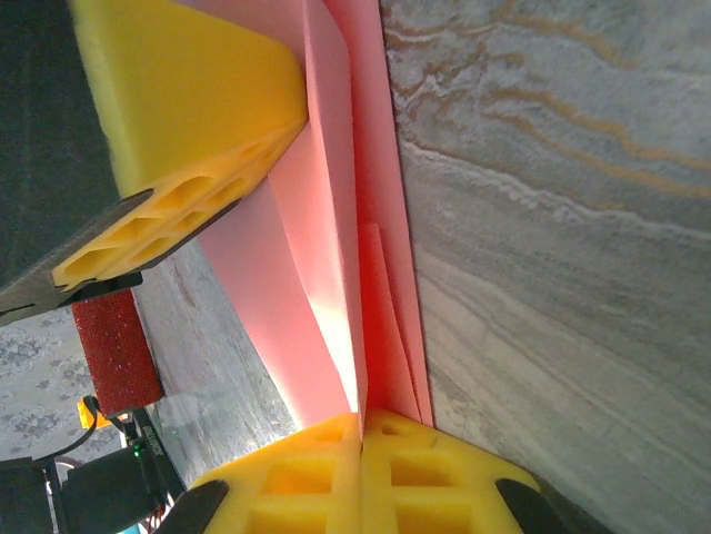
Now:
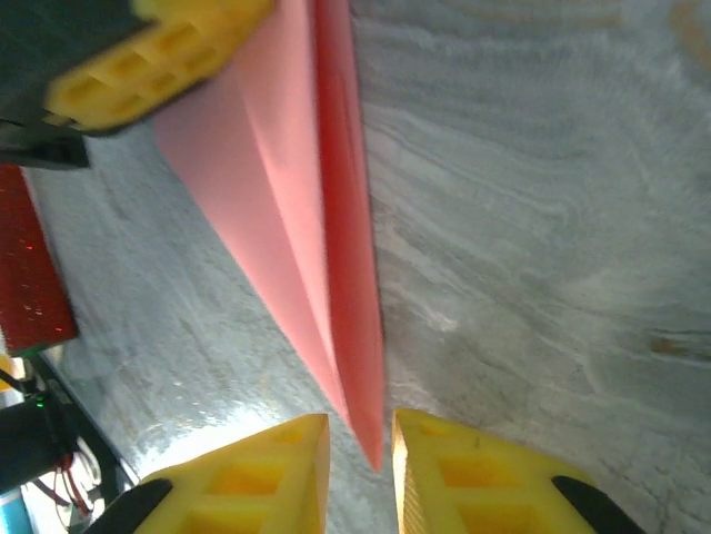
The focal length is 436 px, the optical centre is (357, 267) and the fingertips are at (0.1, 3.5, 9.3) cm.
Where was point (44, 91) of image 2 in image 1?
[49, 277]
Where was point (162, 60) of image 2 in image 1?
[174, 211]
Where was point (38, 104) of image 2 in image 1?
[44, 287]
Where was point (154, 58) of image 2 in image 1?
[162, 213]
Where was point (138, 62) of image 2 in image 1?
[146, 221]
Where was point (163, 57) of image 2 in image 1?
[172, 209]
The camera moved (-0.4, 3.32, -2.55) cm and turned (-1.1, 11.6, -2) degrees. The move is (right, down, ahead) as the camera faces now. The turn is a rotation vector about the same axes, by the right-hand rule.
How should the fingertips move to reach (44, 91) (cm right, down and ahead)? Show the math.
Match in image 1: (49, 277)
Lens distortion: small
Without the rotation = (49, 277) rotated by (1.1, -11.6, 2) degrees = (-108, 255)
Parallax in y = 255 − 91 = 164 px
Pixels from centre = 255 − 267 = -12 px
Depth = (focal length × move down − pixels from centre × move ahead) ÷ parallax = (436 × 3.32 − (-12) × (-2.55)) ÷ 164 = (1447.52 − 30.6) ÷ 164 = 1416.92 ÷ 164 = 8.6 cm
Right of the camera = (x − centre x) × depth ÷ focal length = (44 − 357) × 8.6 ÷ 436 = -6.2 cm
Down from the camera = (y − centre y) × depth ÷ focal length = (91 − 267) × 8.6 ÷ 436 = -3.5 cm
From the fingertips = (right, down, depth) − fingertips = (-6.2, -3.5, 8.6) − (0.1, 3.5, 9.3) = (-6.3, -7.0, -0.7) cm
Between the fingers? no
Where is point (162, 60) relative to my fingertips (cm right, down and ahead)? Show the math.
Match in image 1: (174, 211)
Lens distortion: small
Without the rotation = (174, 211) rotated by (1.1, -11.6, 2) degrees = (61, 187)
Parallax in y = 187 − 60 = 127 px
Pixels from centre = 187 − 267 = -80 px
Depth = (focal length × move down − pixels from centre × move ahead) ÷ parallax = (436 × 3.32 − (-80) × (-2.55)) ÷ 127 = (1447.52 − 204) ÷ 127 = 1243.52 ÷ 127 = 9.8 cm
Right of the camera = (x − centre x) × depth ÷ focal length = (162 − 357) × 9.8 ÷ 436 = -4.4 cm
Down from the camera = (y − centre y) × depth ÷ focal length = (60 − 267) × 9.8 ÷ 436 = -4.7 cm
From the fingertips = (right, down, depth) − fingertips = (-4.4, -4.7, 9.8) − (0.1, 3.5, 9.3) = (-4.5, -8.2, 0.5) cm
Between the fingers? no
